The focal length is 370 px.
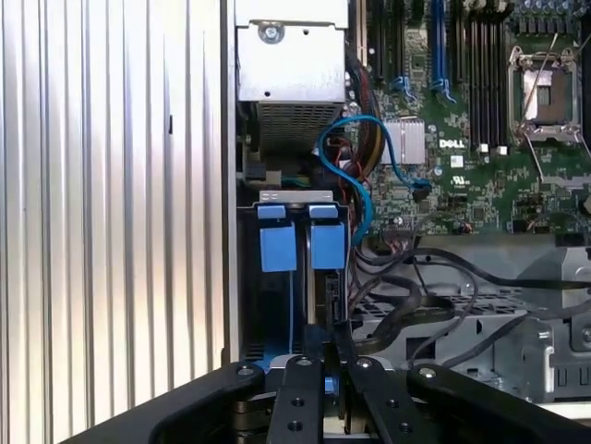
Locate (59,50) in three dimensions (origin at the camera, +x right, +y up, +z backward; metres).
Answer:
(-0.228, 0.171, -0.351)

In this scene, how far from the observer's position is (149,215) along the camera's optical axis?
0.358 metres

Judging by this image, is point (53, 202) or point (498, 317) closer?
point (498, 317)

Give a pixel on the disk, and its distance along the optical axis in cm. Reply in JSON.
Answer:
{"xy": [328, 242], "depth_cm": 22.1}

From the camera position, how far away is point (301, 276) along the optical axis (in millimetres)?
235

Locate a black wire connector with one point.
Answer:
(330, 289)

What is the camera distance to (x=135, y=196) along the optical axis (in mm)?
357

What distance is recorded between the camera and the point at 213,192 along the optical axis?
0.365m

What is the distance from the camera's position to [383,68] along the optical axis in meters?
0.359

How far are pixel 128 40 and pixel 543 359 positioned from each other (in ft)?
1.439

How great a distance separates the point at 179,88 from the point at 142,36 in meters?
0.063

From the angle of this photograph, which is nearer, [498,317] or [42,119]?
[498,317]

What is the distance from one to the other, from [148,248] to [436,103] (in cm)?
32.1

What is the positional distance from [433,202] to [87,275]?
1.145ft

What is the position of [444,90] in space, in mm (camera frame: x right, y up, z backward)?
(146, 133, -354)

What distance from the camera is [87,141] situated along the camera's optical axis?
1.155 feet

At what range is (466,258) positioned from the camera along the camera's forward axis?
38.4 cm

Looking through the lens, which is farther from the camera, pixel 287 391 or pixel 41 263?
pixel 41 263

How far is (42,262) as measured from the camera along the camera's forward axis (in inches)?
13.71
